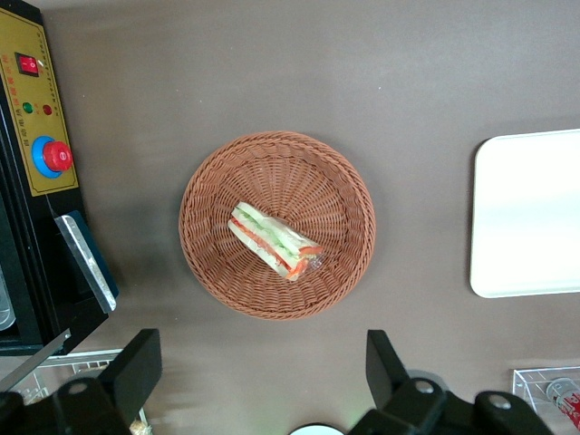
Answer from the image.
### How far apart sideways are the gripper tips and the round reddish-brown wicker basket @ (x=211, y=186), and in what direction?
Left 10.9 cm

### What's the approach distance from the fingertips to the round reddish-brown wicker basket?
38.5 cm

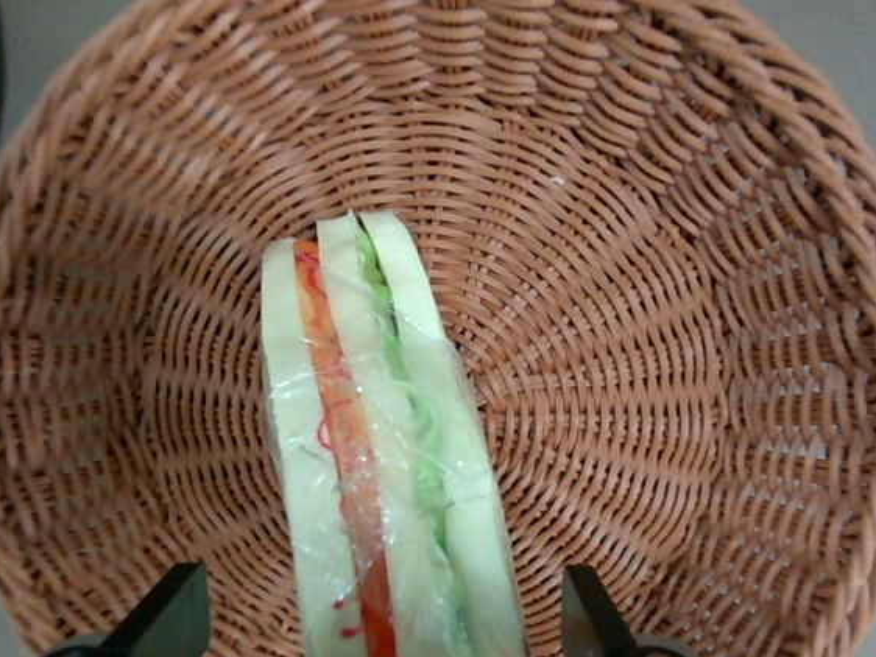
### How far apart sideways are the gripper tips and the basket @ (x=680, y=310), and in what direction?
Right 9.9 cm

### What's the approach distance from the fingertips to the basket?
6.0 cm

